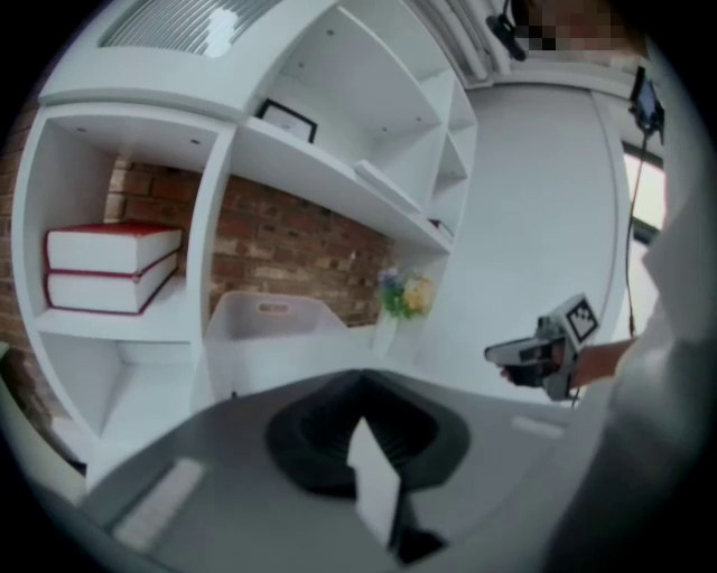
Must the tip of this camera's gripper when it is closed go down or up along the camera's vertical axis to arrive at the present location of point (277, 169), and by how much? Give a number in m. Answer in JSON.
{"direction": "up", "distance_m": 0.261}

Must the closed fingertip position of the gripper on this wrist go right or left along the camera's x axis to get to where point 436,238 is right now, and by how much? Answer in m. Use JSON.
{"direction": "right", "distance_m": 0.224}

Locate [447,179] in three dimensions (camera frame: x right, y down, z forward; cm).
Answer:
(36.7, -45.6, 59.4)

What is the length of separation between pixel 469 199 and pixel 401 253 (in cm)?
55.9

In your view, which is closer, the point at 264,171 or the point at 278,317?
the point at 264,171

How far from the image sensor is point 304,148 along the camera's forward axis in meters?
0.17

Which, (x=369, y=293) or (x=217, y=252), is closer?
(x=217, y=252)

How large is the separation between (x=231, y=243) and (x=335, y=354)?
0.40m

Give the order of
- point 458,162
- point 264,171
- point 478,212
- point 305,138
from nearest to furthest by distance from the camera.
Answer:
point 264,171
point 305,138
point 458,162
point 478,212

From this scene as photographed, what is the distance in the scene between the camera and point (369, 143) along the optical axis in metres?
0.47

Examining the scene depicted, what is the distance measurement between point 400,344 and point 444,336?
0.32 m

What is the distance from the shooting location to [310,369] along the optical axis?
1.492 ft

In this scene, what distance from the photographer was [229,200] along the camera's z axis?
1.124 ft

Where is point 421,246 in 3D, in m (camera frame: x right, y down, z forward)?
(0.265, -0.176, 0.695)

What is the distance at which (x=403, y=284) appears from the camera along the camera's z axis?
61.9cm

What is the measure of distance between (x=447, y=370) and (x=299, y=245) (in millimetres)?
976

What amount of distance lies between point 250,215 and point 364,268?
491 millimetres

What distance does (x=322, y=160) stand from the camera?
19.4 cm

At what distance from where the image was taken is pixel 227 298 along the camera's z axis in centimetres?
33.4

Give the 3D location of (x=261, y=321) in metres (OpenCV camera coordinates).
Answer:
(-0.269, 0.094, 0.416)

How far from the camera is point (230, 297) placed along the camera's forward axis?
33.9 centimetres

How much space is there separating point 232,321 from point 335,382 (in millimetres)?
410

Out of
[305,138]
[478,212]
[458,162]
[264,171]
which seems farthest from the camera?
[478,212]

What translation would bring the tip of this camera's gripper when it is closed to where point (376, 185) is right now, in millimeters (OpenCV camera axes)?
(20, -227, 149)

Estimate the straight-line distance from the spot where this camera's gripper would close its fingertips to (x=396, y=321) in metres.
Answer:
0.58

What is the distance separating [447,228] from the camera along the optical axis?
525 millimetres

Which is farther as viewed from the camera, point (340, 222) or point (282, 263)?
point (340, 222)
